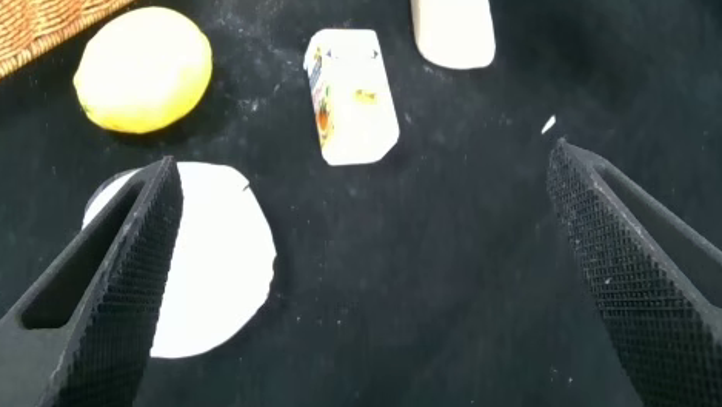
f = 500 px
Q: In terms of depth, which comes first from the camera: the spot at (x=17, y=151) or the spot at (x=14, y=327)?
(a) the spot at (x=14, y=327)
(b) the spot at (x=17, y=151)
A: a
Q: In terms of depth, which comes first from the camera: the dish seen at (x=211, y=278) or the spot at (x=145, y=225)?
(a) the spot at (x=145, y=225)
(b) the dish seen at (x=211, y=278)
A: a
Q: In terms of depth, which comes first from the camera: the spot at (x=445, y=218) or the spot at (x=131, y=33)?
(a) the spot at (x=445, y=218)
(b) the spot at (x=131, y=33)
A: b
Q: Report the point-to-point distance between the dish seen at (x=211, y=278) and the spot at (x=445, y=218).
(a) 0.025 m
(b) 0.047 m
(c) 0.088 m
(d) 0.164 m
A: d
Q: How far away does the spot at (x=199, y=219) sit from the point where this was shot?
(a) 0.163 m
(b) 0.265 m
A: b
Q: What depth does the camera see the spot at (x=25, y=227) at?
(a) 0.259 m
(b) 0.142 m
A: a
